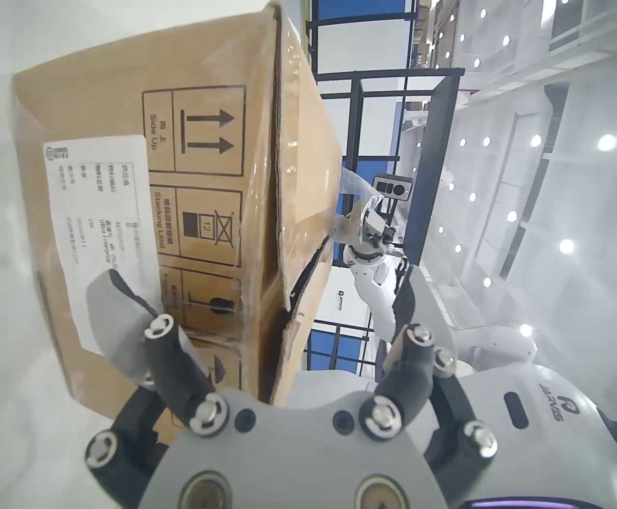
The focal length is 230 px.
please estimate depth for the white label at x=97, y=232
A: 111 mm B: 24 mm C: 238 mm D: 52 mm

A

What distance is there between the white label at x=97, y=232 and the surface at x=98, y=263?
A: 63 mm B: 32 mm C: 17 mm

C

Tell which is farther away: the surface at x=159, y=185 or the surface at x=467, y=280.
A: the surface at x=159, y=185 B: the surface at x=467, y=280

B

